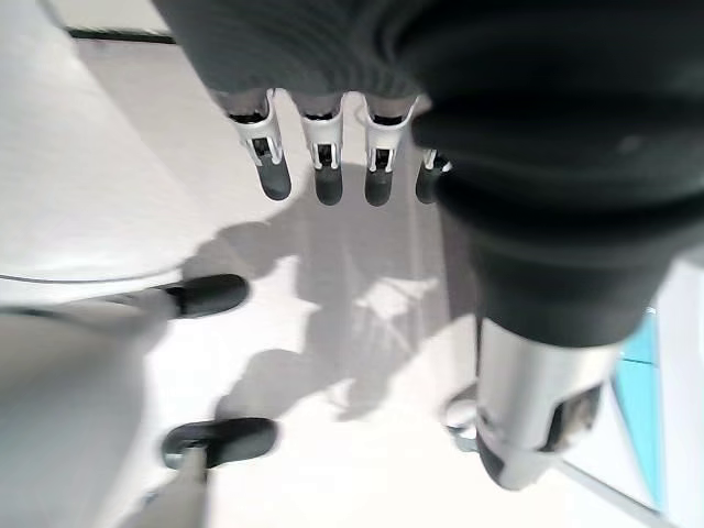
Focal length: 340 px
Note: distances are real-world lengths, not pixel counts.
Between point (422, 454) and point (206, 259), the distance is 59cm.
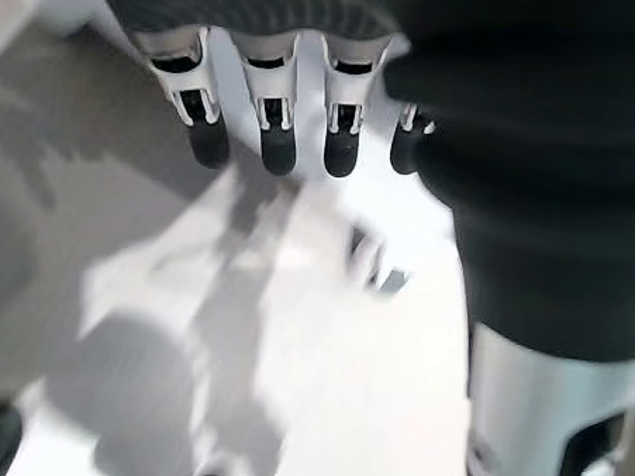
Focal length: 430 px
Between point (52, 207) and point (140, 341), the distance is 21cm.
